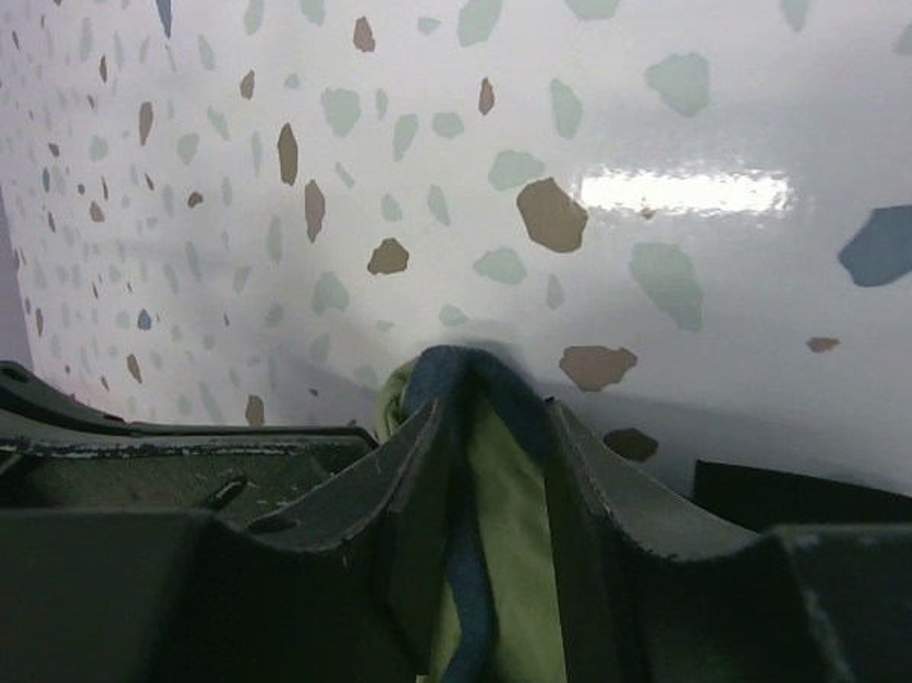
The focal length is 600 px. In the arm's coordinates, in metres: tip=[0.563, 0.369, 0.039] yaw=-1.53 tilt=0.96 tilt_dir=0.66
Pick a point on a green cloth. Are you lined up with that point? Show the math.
Green cloth: pixel (513, 522)
Going straight down, the gripper lands at: (518, 406)
Gap right in the picture ≈ -0.001 m
Gap up in the picture ≈ -0.033 m
Picture right, in the arm's axes = (cos(yaw), sin(yaw)) = (cos(-1.53), sin(-1.53)) = (0.041, -0.999)
Picture up, in the arm's axes = (-sin(yaw), cos(yaw)) = (0.999, 0.041)
Move = gap right × picture right + gap up × picture up = -0.001 × (0.041, -0.999) + (-0.033) × (0.999, 0.041) = (-0.033, 0.000) m
Goal = tip + move = (0.563, 0.369) + (-0.033, 0.000) = (0.530, 0.369) m
Distance to move = √((-0.033)² + 0.000²) = 0.033 m
Lined up (within 0.02 m)? 0.033 ≥ 0.02, so no
